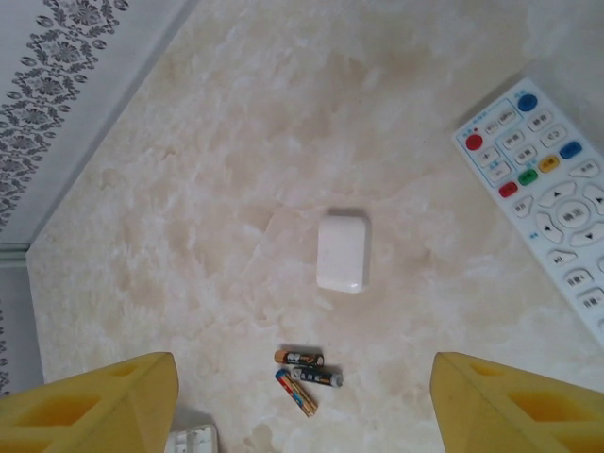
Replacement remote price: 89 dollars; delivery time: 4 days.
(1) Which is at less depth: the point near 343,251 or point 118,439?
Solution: Point 118,439 is closer.
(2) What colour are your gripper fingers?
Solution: My gripper fingers are yellow.
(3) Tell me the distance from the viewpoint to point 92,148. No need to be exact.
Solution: 55 cm, roughly.
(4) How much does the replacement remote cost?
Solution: 89 dollars
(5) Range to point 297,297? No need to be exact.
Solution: Around 30 cm.
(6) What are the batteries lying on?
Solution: A beige marbled surface
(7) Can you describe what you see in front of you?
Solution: I see a beige, marbled surface with a small white rounded object near the middle and a few small batteries below it. A white remote control with many buttons lies on the right, and my two yellow gripper fingers show at the bottom. A border with a grey floral pattern runs across the upper left.
